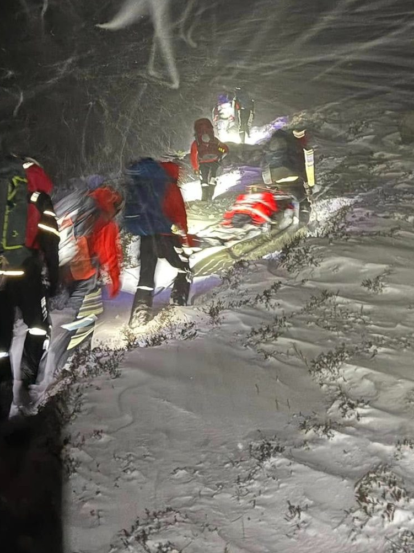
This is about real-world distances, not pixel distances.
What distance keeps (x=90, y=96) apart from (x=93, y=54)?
1.65 m

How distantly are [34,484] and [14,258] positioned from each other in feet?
5.56

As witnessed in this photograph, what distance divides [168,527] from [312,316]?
2743mm

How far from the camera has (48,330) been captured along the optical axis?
16.5ft

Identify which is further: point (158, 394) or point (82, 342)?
point (82, 342)

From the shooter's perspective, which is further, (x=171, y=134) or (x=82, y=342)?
(x=171, y=134)

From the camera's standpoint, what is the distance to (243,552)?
313cm

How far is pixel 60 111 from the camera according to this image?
45.4 ft

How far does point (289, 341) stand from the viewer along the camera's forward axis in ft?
16.8

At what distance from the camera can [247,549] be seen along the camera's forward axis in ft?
10.3

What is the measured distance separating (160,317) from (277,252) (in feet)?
7.58

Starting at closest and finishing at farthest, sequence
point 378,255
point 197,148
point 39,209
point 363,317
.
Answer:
point 39,209, point 363,317, point 378,255, point 197,148

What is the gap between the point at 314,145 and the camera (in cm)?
1401

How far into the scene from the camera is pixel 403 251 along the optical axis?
22.0 ft

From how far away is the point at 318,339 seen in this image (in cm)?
508

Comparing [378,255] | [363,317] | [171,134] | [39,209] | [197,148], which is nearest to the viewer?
[39,209]

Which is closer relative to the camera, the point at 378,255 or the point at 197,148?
the point at 378,255

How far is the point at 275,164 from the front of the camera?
815cm

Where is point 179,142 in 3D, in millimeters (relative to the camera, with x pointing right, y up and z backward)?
(-847, 4121, -16097)

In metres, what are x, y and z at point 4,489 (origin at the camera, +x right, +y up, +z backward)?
(-1.27, -1.30, -3.64)

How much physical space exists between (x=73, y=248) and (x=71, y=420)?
3.98 m

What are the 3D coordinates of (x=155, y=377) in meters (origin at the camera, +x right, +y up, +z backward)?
(-0.43, -0.82, -4.75)

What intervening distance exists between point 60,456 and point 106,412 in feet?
1.82
